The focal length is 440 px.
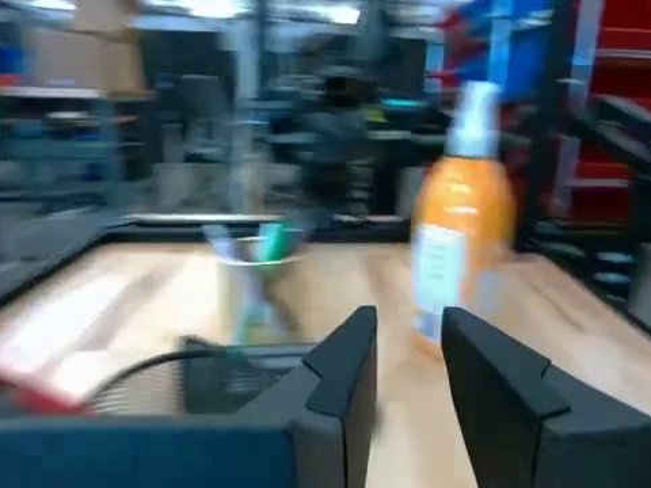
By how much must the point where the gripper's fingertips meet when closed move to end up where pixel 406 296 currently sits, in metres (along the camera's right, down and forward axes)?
(0.085, 0.048, 0.458)

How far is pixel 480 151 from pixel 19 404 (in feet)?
1.18

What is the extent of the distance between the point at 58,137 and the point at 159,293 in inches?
129.40

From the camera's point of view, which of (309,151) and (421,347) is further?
(309,151)

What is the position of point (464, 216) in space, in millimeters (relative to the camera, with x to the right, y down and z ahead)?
(125, -25, 383)

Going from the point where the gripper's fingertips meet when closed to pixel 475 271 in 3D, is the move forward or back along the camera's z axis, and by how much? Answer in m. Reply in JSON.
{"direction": "forward", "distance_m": 0.289}

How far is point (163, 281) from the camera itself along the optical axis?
2.064 ft

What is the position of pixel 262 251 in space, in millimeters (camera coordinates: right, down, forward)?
(-60, 7, 440)

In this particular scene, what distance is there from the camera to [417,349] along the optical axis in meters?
0.45

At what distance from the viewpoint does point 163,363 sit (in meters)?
0.28

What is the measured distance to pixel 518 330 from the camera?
0.48m

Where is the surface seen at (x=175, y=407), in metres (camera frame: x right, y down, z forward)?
(-0.089, 0.098, 0.272)

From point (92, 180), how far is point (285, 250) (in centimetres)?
342.1

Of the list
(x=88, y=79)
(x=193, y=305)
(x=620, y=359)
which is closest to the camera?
(x=620, y=359)

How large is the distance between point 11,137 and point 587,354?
12.779 ft

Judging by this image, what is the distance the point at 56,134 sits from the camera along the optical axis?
330.1 cm

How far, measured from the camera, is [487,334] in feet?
0.28

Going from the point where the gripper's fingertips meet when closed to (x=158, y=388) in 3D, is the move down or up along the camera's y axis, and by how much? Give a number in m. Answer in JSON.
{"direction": "down", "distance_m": 0.064}

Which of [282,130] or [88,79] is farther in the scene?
[88,79]

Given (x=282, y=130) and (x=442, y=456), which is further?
(x=282, y=130)

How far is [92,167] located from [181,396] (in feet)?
11.61

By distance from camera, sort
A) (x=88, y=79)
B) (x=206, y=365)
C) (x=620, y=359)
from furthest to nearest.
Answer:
1. (x=88, y=79)
2. (x=620, y=359)
3. (x=206, y=365)

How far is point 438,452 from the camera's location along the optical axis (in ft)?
1.03

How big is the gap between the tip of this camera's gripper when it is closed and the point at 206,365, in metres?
0.22

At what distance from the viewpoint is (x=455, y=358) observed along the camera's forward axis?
9.1 cm

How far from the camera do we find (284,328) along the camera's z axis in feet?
1.48

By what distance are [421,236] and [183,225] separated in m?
0.55
